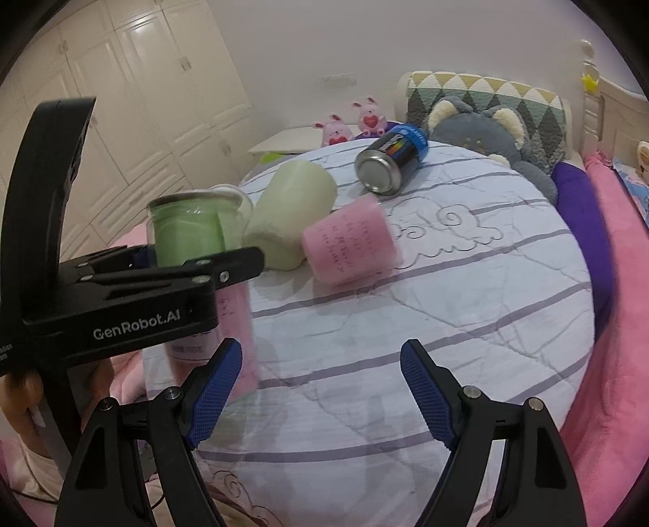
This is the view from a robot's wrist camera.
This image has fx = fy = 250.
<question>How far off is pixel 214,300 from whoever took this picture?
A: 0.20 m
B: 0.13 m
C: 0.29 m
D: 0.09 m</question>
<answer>D: 0.09 m</answer>
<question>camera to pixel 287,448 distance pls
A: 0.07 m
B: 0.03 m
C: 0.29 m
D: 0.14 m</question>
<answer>D: 0.14 m</answer>
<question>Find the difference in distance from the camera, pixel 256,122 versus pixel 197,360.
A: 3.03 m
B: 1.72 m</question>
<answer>B: 1.72 m</answer>
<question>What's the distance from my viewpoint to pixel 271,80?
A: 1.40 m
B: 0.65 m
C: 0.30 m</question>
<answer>A: 1.40 m</answer>
